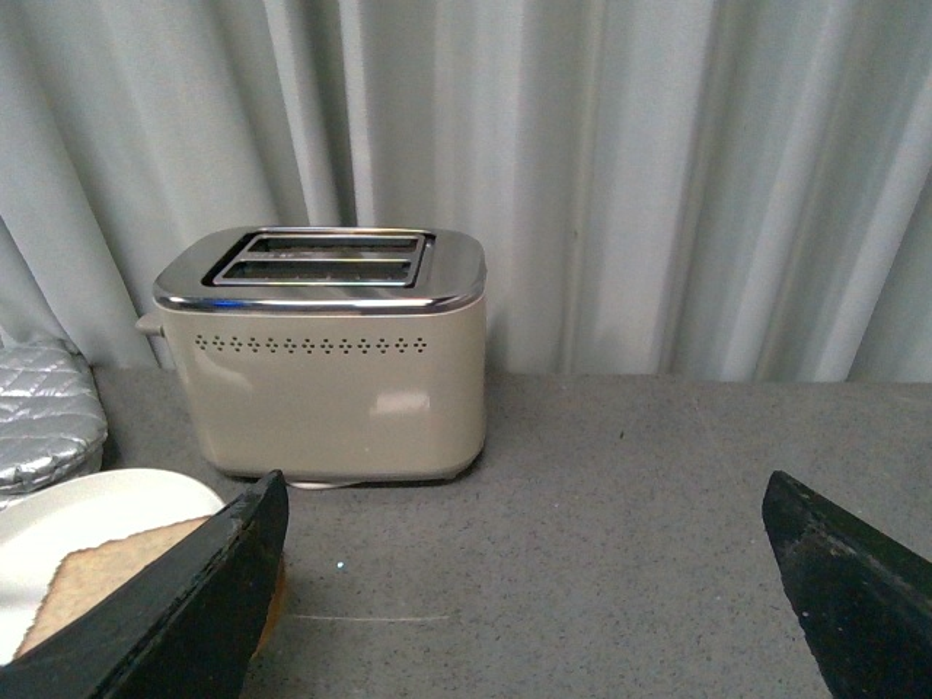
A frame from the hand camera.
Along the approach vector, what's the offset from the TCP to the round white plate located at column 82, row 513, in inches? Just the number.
9
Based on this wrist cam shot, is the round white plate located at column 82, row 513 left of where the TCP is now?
Yep
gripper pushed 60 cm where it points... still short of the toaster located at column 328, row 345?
Nope
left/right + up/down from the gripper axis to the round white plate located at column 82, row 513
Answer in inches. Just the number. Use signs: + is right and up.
(-12, -10)
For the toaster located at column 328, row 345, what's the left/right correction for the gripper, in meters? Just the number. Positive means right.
-0.11
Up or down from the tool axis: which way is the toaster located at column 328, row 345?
down
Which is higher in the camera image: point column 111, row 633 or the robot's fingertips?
The robot's fingertips
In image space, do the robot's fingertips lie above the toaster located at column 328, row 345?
Nope
